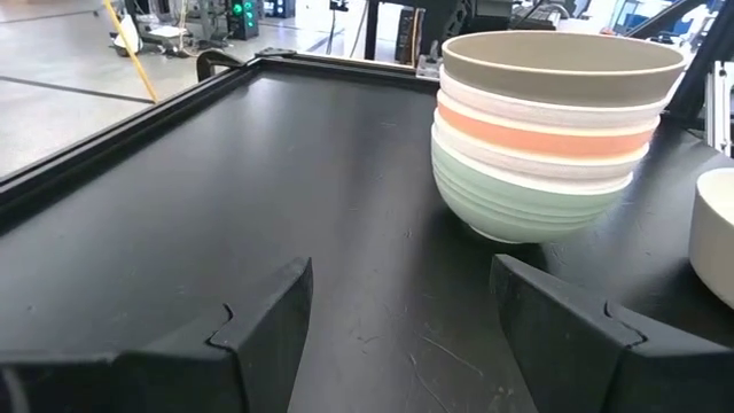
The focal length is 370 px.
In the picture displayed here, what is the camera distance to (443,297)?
0.829 feet

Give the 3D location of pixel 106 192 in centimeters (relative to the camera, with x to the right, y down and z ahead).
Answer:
(-22.6, -1.5, 31.5)

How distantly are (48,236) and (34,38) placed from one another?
14.621 feet

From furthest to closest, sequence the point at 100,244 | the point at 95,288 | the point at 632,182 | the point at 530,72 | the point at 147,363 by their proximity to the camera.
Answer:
the point at 632,182, the point at 100,244, the point at 95,288, the point at 530,72, the point at 147,363

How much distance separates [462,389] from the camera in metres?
0.198

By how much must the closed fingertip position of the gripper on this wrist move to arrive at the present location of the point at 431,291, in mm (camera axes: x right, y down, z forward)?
(32, 37, 146)

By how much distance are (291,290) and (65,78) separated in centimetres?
343.8

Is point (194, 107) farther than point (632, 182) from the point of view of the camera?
Yes

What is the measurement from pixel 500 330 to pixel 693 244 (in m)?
0.178

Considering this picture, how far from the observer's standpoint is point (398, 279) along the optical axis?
10.37 inches

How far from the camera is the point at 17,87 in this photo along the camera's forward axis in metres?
2.421

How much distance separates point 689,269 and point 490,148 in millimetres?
221

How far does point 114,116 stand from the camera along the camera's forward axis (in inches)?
86.56

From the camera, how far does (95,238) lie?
267mm

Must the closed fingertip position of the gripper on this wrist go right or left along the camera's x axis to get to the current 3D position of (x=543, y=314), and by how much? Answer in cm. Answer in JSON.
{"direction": "right", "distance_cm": 2.7}

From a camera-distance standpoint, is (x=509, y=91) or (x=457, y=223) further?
(x=457, y=223)

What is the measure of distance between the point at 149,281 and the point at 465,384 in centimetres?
20.4

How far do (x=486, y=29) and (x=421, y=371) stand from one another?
571mm

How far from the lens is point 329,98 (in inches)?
22.26

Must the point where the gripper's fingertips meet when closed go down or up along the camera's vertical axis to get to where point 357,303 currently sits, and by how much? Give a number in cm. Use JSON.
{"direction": "down", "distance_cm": 4.1}

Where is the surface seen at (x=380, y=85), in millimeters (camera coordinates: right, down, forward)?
(18, -217, 648)

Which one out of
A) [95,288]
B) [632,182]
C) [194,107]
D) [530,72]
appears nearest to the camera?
[530,72]

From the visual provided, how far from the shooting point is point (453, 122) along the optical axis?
0.790 feet

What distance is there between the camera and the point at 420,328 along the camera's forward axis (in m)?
0.229

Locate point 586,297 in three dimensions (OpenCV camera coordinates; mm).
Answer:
(45, 18, 76)

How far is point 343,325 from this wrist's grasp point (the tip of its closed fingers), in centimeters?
13.0

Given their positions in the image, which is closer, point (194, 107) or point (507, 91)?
point (507, 91)
